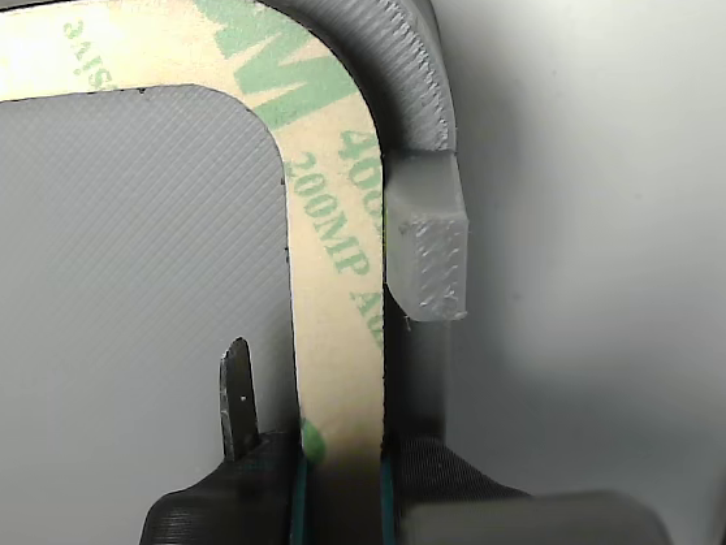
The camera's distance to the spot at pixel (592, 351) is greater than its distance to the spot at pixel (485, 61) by 2.7 cm.
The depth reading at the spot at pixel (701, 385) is 18.4 cm.
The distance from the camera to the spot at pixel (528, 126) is 16.0 cm.
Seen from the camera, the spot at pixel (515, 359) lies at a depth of 18.2 cm.
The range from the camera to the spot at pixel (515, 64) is 15.4 cm.
